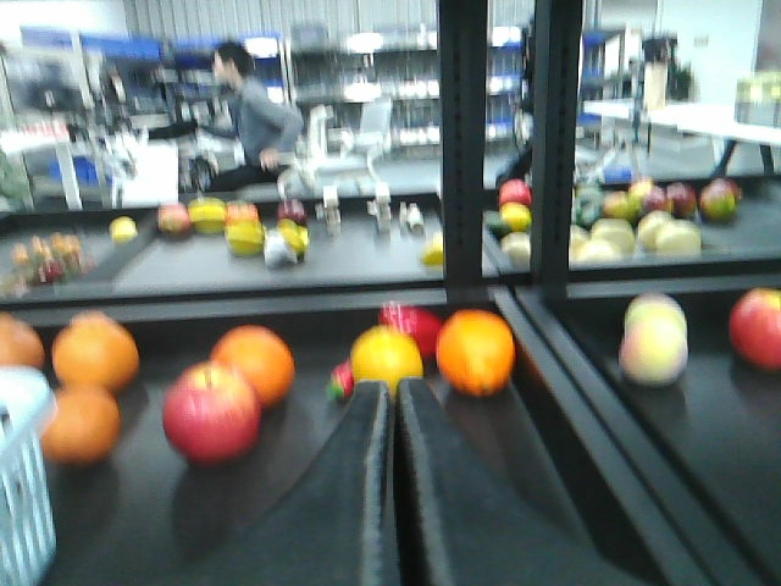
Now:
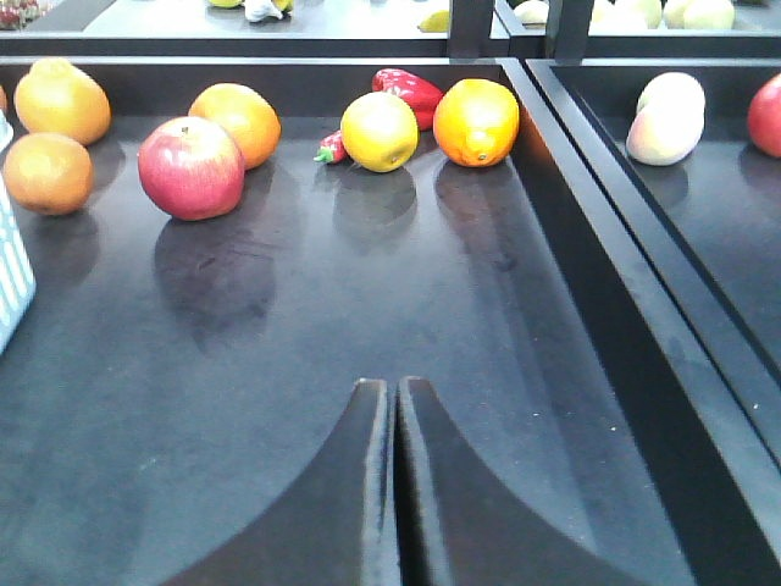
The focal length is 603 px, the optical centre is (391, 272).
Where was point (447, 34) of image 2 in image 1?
[443, 273]
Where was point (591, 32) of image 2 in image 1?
[571, 267]
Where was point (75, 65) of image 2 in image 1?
[110, 318]
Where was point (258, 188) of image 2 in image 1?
[273, 428]
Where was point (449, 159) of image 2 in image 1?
[453, 390]
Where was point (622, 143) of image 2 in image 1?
[615, 366]
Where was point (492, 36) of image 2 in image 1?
[483, 275]
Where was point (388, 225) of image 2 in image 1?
hidden
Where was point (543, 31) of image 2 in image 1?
[528, 268]
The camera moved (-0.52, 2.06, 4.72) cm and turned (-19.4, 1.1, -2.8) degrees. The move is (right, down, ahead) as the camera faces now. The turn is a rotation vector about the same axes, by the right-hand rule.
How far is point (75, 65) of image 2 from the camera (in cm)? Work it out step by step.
Match in image 1: (110, 318)
Lens distortion: small
Without the rotation = (110, 318) rotated by (19.4, -1.1, 2.8) degrees = (88, 94)
Shift in y = 94 - 65 = 29 px
Pixels from centre = 94 - 272 = -178 px
Depth = (focal length * move down - pixels from centre * move ahead) / shift = (603 * 2.06 - (-178) * 4.72) / 29 = (1242.18 - (-840.16)) / 29 = 2082.34 / 29 = 71.8 cm
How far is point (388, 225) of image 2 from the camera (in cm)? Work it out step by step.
Match in image 1: hidden, so can't triangulate
Depth by eye: about 57.5 cm
